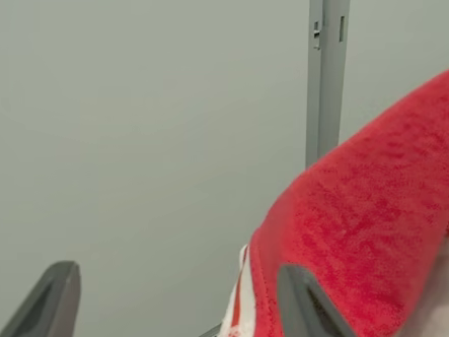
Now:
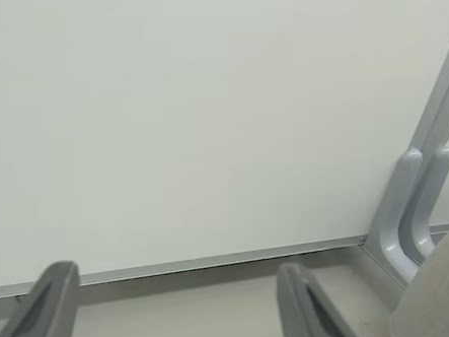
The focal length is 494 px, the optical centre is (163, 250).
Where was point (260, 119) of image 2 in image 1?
[176, 228]
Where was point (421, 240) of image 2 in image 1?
hidden
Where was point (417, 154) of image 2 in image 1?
hidden
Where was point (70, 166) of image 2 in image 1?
hidden
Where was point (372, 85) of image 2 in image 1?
[262, 163]
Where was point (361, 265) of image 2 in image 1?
hidden
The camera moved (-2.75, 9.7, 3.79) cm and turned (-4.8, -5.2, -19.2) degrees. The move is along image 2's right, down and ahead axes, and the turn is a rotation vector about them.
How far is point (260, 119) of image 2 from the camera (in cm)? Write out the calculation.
In image 1: (176, 228)
Lens distortion: small
Without the rotation = (176, 228) rotated by (4.8, 5.2, 19.2) degrees = (234, 200)
Shift in y = 200 - 119 = 81 px
Pixels from centre = 200 - 250 = -50 px
Depth = (focal length · move down - pixels from centre · move ahead) / shift = (494 · 9.7 - (-50) · 3.79) / 81 = (4791.8 - (-189.5)) / 81 = 4981.3 / 81 = 61.5 cm
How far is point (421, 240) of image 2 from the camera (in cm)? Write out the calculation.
In image 1: hidden, so can't triangulate
Depth ≈ 81.9 cm
